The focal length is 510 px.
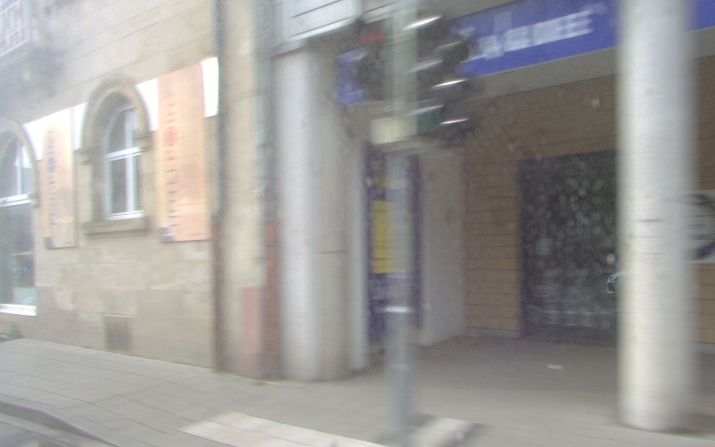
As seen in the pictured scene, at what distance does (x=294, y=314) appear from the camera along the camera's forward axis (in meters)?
6.16

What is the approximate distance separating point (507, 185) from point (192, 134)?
198 inches

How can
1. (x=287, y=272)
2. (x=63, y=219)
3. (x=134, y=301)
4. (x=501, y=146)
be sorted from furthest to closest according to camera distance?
(x=63, y=219) → (x=501, y=146) → (x=134, y=301) → (x=287, y=272)

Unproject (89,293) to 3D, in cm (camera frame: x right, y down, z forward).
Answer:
(-433, 112, 871)

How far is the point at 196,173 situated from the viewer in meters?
6.97

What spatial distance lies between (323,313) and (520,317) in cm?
403

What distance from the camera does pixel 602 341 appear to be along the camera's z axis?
7818mm

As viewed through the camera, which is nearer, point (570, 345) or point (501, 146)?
point (570, 345)

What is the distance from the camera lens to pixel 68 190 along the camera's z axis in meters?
9.12

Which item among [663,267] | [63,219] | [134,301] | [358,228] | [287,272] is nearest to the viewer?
[663,267]

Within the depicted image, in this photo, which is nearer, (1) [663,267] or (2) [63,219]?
(1) [663,267]

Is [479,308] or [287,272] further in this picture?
[479,308]

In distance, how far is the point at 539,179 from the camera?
10.6 metres

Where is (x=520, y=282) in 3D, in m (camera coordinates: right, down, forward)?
(2.82, 0.97, 8.49)

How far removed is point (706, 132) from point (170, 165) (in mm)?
7495

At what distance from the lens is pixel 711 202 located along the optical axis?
672 centimetres

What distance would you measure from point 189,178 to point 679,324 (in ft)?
19.6

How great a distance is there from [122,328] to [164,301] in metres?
1.24

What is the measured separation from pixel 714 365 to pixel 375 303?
177 inches

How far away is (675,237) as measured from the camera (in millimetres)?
3860

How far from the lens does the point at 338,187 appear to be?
20.4ft

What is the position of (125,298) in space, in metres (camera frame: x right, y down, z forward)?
(-3.47, 1.11, 8.03)

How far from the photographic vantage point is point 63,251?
30.4 ft
